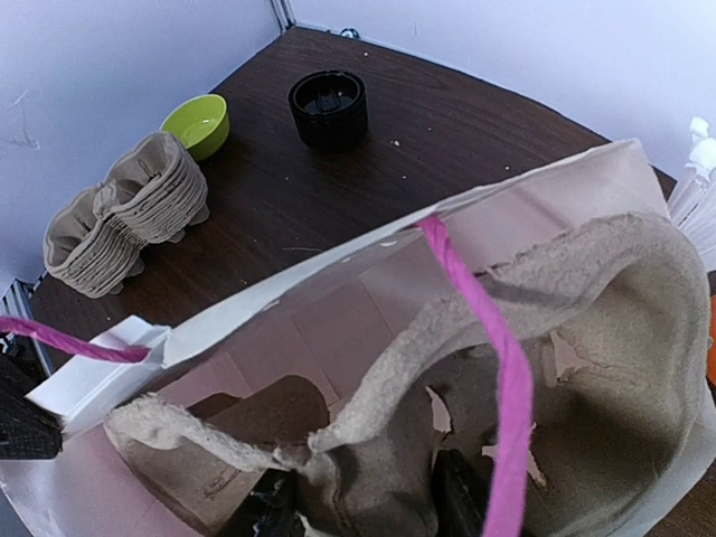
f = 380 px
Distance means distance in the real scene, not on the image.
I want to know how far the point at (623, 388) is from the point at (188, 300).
41.9 cm
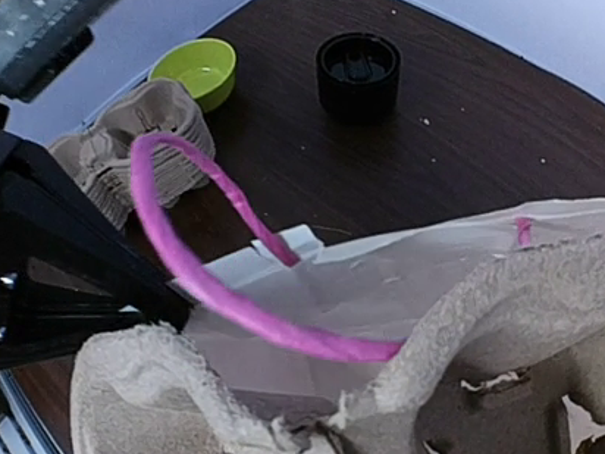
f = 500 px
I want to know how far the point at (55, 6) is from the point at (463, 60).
57.6 cm
